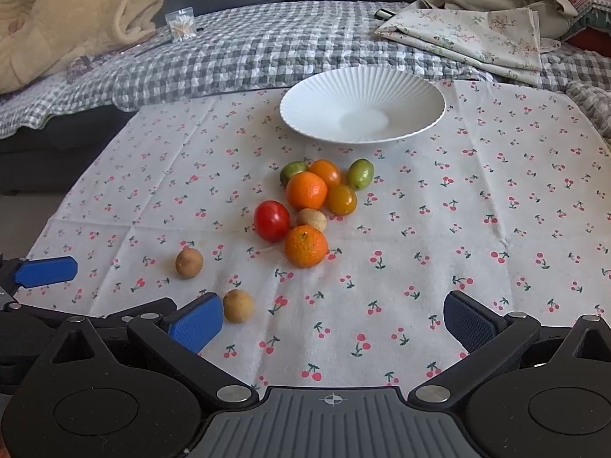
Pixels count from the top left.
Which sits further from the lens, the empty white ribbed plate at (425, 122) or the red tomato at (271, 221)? Probably the empty white ribbed plate.
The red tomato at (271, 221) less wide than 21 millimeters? no
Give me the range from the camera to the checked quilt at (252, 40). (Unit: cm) 57.9 centimeters, roughly.
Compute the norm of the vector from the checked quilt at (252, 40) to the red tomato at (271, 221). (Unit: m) The distance is about 0.447 meters.
